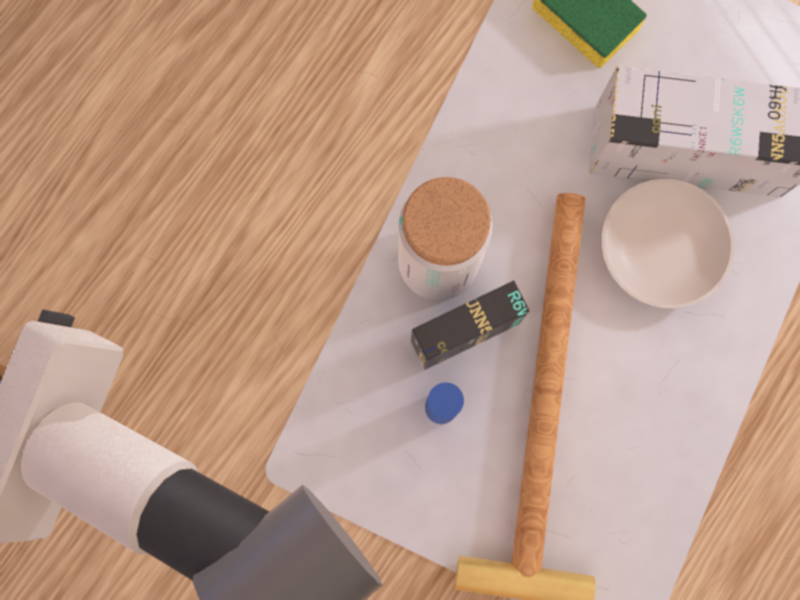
Prompt: Looking at this photo, what's the depth of the bowl at (x=668, y=243)? Give it in m. Tell me briefly.
Response: Maybe 0.875 meters.

Prompt: Distance, the box at (x=469, y=325) to point (x=309, y=73)? Give it in m. Tell me briefly.
Response: It comes to 0.287 meters.

Prompt: Check whether the distance from the camera to the hammer at (x=540, y=438) exceeds 0.4 meters.
Response: Yes.

Prompt: How far is the box at (x=469, y=325) from where the picture was taken? Give it in m. Tell me briefly.
Response: Estimated at 0.791 meters.

Prompt: When you look at this photo, can you tell me which of the two, point (x=486, y=229) or point (x=50, y=336), is positioned farther away from the camera that took it? Tell me briefly.
Response: Farther: point (x=486, y=229)

